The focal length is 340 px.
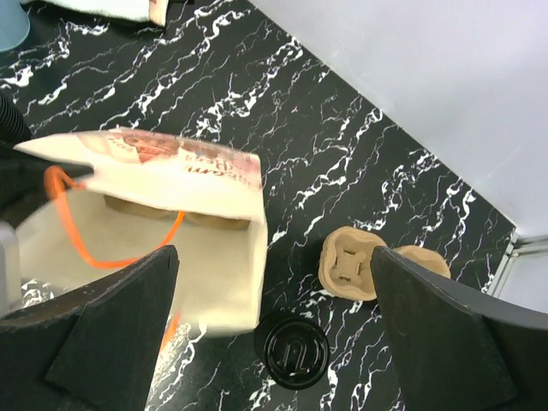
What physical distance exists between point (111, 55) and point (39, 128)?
0.174m

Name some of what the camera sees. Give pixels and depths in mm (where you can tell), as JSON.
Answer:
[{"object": "black lid", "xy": [293, 349], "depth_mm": 451}, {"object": "bag", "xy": [172, 223]}]

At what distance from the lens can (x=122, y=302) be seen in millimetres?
96

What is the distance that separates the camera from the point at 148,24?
0.608 meters

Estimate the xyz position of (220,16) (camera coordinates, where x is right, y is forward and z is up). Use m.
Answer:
(-0.111, 0.649, 0.376)

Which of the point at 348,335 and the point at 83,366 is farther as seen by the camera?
the point at 348,335

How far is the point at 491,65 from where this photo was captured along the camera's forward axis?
0.488m

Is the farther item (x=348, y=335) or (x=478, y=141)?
(x=478, y=141)

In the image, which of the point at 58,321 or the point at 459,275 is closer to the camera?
the point at 58,321

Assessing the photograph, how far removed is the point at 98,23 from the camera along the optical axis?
1.919ft

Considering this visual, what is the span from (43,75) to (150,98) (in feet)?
0.553

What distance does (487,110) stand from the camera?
0.544 m

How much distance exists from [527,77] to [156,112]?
1.872ft

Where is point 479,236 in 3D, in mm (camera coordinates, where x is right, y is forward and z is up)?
(405, 666, -55)

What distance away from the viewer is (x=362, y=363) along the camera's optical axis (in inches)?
21.51

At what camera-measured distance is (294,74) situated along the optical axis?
25.82 inches

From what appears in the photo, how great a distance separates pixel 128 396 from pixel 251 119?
554 millimetres

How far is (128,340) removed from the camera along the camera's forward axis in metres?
0.100
